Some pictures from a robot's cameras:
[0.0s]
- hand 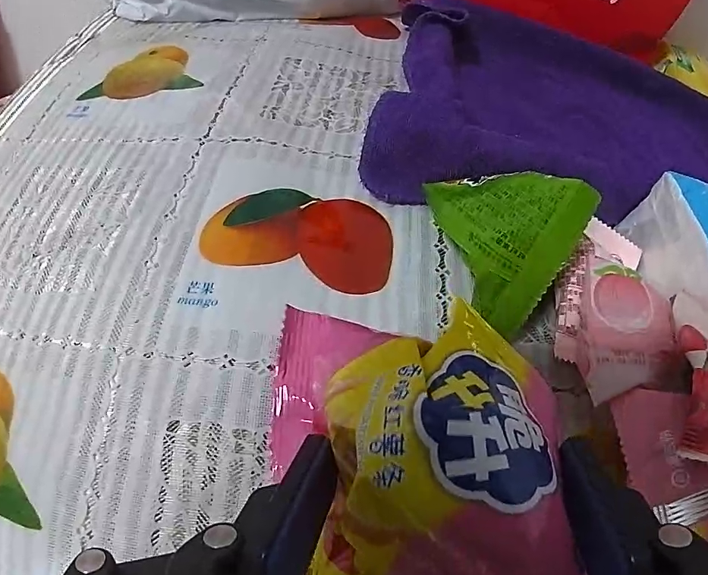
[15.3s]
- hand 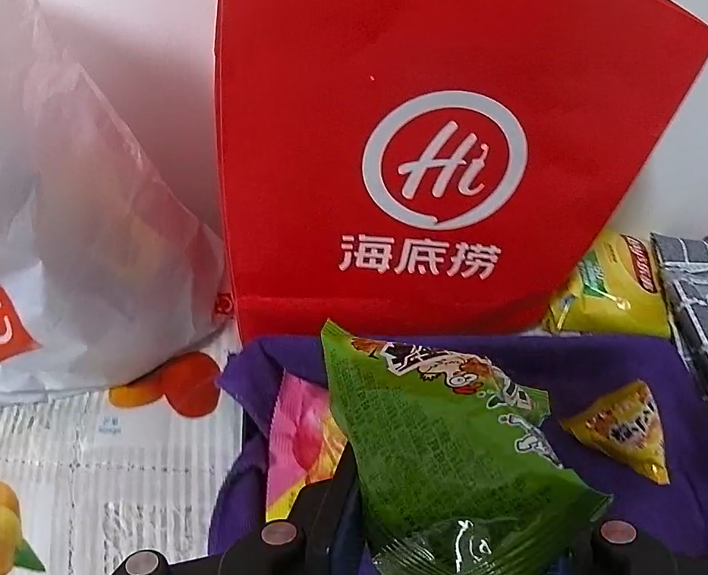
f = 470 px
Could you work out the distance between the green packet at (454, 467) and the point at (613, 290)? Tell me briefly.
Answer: It comes to 327 millimeters.
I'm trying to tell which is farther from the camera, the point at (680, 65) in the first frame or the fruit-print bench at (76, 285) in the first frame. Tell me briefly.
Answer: the point at (680, 65) in the first frame
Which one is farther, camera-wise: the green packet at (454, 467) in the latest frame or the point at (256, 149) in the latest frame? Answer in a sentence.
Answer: The farther one is the point at (256, 149) in the latest frame.
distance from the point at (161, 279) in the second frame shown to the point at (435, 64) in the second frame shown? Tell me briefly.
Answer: Close to 189 millimeters.
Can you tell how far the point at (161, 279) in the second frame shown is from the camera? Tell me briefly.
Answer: Close to 261 millimeters.
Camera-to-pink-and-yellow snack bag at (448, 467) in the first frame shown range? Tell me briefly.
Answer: 89 millimeters or so.
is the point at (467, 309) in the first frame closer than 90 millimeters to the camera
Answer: No.
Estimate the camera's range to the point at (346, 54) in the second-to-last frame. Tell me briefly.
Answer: Somewhere near 298 millimeters.
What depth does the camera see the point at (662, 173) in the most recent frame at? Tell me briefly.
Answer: I'd say 369 millimeters.
